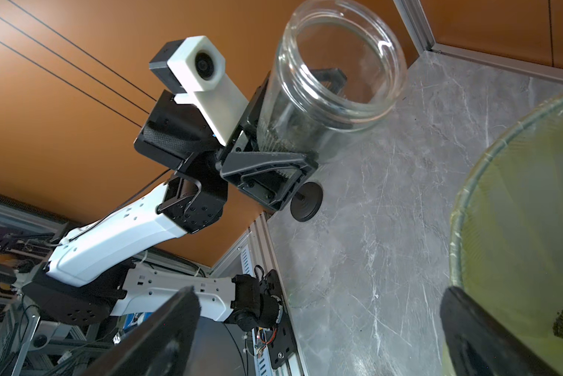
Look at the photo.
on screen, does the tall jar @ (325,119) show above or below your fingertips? In the shot, the tall jar @ (325,119) is above the fingertips.
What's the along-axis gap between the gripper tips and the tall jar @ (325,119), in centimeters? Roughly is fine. The tall jar is 7cm ahead.
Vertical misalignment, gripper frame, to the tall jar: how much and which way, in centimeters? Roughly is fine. Nudge it 4cm up.
